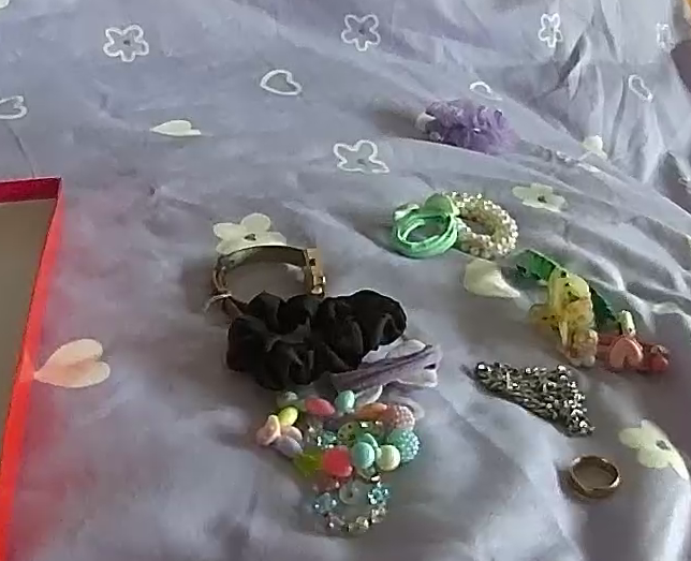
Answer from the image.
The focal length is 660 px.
How do the spot at (569, 525) and the spot at (300, 377) compare, which is closer to the camera? Use a full sentence.
Of the spot at (569, 525) and the spot at (300, 377), the shallower in depth is the spot at (569, 525).

In terms of distance from the camera, does the spot at (144, 394) exceed the spot at (503, 146)?
no

I need to know which is nearer the camera, the spot at (415, 531) or the spot at (235, 194). Use a full sentence.
The nearer to the camera, of the spot at (415, 531) and the spot at (235, 194), is the spot at (415, 531).

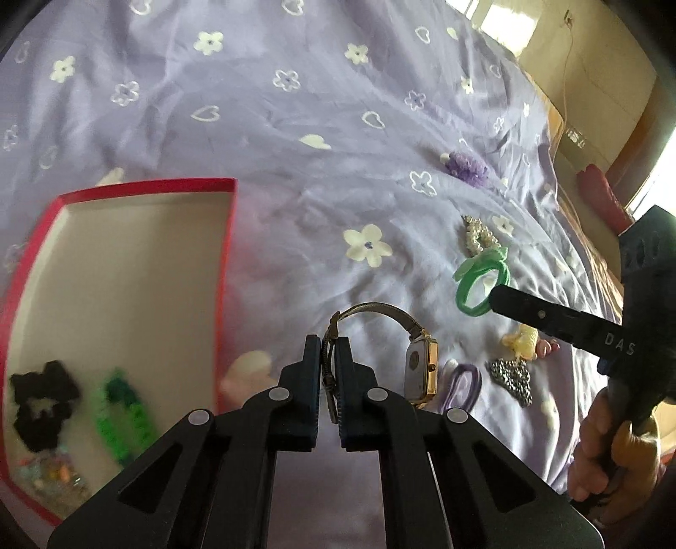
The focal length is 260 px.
How do the spot at (495, 85) and the spot at (524, 252) compare, which is closer to the camera? Use a full sentence.
Of the spot at (495, 85) and the spot at (524, 252), the shallower in depth is the spot at (524, 252).

In terms of distance from the camera, does the spot at (501, 163) exceed the spot at (453, 157)?
yes

I need to know which is nearer the camera, the spot at (415, 259) or the spot at (144, 332). Use a full sentence.
The nearer to the camera, of the spot at (415, 259) and the spot at (144, 332), is the spot at (144, 332).

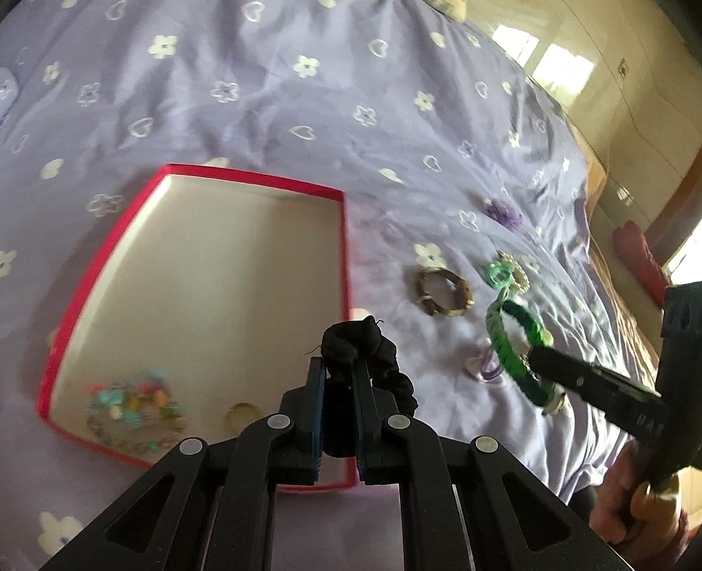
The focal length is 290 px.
How do the spot at (428, 89) and the spot at (235, 214) compare, which is closer to the camera? Use a full sentence.
Of the spot at (428, 89) and the spot at (235, 214), the shallower in depth is the spot at (235, 214).

In terms of distance from the camera, does the spot at (396, 300) exceed the spot at (337, 98)?
no

I need to know which is nearer the camera, the spot at (486, 363) or the spot at (337, 61). Use a full sentence.
The nearer to the camera, of the spot at (486, 363) and the spot at (337, 61), is the spot at (486, 363).

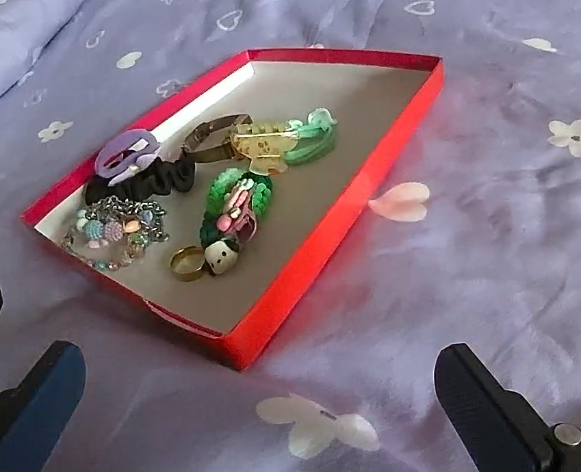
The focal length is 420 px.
How do the spot at (506, 291) and the spot at (370, 456) compare, which is closer to the camera? Use a full sentence.
Of the spot at (506, 291) and the spot at (370, 456), the shallower in depth is the spot at (370, 456).

In terms of distance from the camera, does the spot at (211, 450) exceed the spot at (452, 377)?
yes

I need to know which is nearer the camera, the spot at (393, 231) or the spot at (379, 421). Use a full sentence.
The nearer to the camera, of the spot at (393, 231) and the spot at (379, 421), is the spot at (379, 421).

